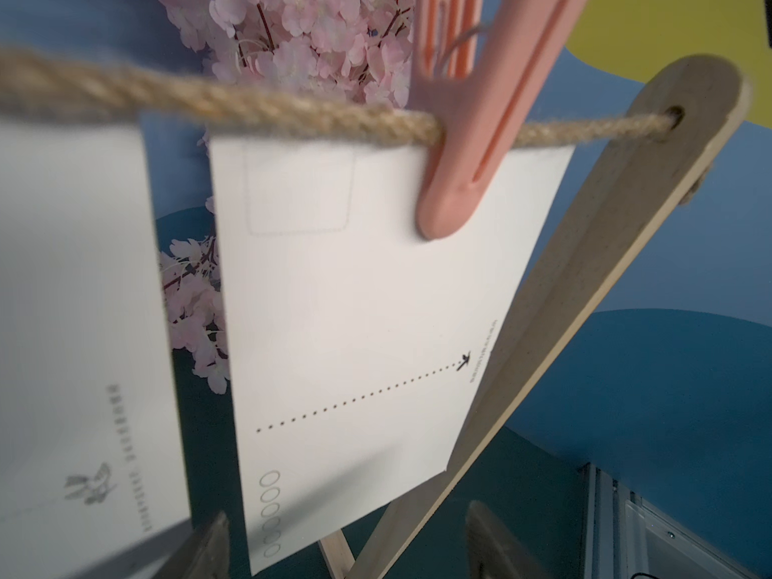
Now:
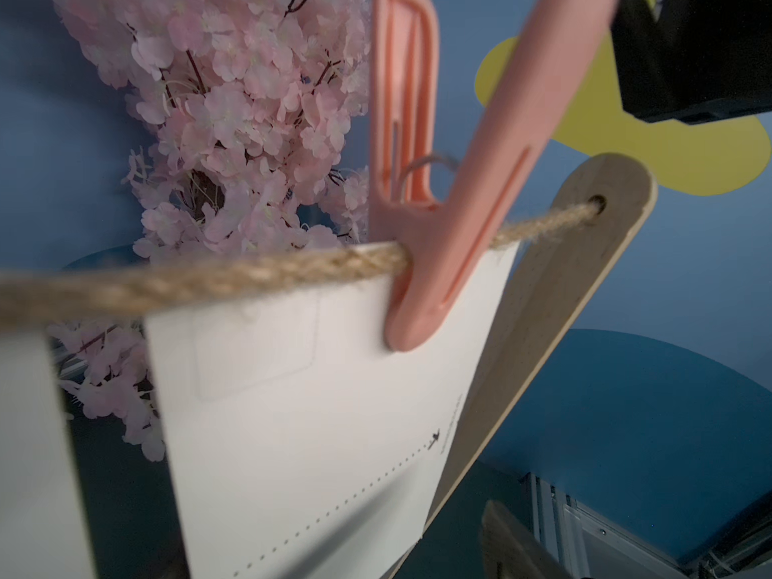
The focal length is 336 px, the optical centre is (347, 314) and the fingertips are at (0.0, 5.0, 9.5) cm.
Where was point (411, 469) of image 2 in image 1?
[437, 385]
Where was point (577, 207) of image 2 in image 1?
[646, 116]
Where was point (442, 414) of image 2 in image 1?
[474, 336]
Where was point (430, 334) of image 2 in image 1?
[462, 222]
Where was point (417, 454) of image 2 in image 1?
[445, 371]
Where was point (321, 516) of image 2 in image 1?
[347, 400]
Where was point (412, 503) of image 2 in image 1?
[436, 427]
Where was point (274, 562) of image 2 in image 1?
[303, 431]
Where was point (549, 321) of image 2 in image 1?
[606, 253]
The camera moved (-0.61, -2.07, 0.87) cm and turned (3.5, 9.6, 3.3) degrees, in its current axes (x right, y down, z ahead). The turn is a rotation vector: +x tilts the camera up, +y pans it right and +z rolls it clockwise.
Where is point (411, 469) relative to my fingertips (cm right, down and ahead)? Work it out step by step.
Same point in image 1: (437, 385)
Lens distortion: small
With the camera's turn undone = (437, 385) rotated by (-3.5, -9.6, -3.3) degrees = (384, 401)
Parallax in y = 401 − 469 = -68 px
Pixels from centre = 401 − 314 = 87 px
Depth = (focal length × move down − pixels from centre × move ahead) ÷ parallax = (336 × (-2.07) − 87 × 0.87) ÷ (-68) = (-695.52 − 75.69) ÷ (-68) = -771.21 ÷ (-68) = 11.3 cm
Right of the camera ≈ 2.2 cm
Down from the camera ≈ 4.9 cm
Offset = (right, down, depth) − fingertips = (2.2, 4.9, 11.3) − (0.0, 5.0, 9.5) = (2.2, -0.1, 1.8) cm
Between the fingers? no
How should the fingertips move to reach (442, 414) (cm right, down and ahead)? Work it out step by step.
Same point in image 1: (474, 336)
Lens distortion: small
With the camera's turn undone = (474, 336) rotated by (-3.5, -9.6, -3.3) degrees = (415, 350)
Parallax in y = 350 − 414 = -64 px
Pixels from centre = 350 − 314 = 36 px
Depth = (focal length × move down − pixels from centre × move ahead) ÷ parallax = (336 × (-2.07) − 36 × 0.87) ÷ (-64) = (-695.52 − 31.32) ÷ (-64) = -726.84 ÷ (-64) = 11.4 cm
Right of the camera ≈ 3.2 cm
Down from the camera ≈ 3.2 cm
Offset = (right, down, depth) − fingertips = (3.2, 3.2, 11.4) − (0.0, 5.0, 9.5) = (3.2, -1.8, 1.9) cm
Between the fingers? no
